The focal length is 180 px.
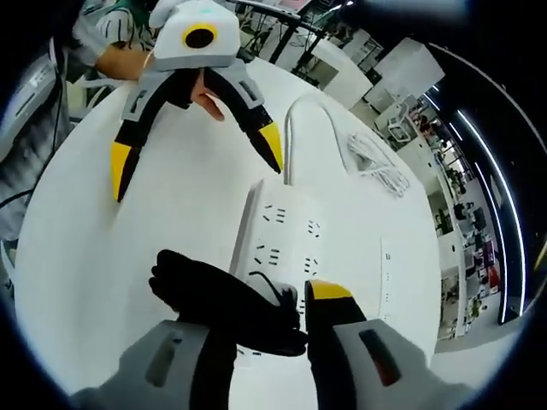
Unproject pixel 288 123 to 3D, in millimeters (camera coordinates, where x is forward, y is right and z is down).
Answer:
(319, 31, -153)

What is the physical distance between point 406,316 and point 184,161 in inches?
21.03

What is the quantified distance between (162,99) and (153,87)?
0.81 inches

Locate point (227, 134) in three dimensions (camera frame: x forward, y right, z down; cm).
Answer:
(24.3, -6.4, -10.0)

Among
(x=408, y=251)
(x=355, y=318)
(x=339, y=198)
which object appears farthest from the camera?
(x=408, y=251)

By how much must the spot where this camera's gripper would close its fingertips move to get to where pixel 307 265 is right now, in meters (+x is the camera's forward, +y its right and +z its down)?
(0.054, 0.026, 0.010)

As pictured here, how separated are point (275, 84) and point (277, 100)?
0.083 metres

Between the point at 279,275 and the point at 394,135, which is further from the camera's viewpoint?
the point at 394,135

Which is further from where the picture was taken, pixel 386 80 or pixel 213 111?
pixel 386 80

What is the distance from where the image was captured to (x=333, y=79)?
5.011ft

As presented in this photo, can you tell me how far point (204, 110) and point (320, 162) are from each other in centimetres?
21.8

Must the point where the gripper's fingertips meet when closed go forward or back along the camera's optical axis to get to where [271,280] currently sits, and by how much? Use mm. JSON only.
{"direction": "forward", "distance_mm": 30}

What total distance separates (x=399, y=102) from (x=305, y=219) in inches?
150.92

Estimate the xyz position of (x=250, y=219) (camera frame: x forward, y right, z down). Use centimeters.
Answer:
(19.2, -2.3, 1.7)

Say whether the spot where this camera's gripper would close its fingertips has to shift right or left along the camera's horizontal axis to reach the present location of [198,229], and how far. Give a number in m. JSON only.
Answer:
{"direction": "left", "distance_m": 0.088}

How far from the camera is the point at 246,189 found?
0.221 metres

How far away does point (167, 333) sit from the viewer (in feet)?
0.162

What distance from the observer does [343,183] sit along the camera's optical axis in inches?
12.56

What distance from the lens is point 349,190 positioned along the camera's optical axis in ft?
1.050

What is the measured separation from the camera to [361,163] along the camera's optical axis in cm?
36.4

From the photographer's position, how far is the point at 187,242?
16.5 centimetres

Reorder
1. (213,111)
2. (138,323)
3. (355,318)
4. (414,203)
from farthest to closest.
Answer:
(414,203) → (213,111) → (138,323) → (355,318)

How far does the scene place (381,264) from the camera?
28.6 cm

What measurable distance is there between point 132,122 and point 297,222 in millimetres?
193

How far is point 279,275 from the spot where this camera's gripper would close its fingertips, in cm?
3.7

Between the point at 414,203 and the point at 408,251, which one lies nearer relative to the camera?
the point at 408,251

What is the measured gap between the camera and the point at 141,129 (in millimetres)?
118
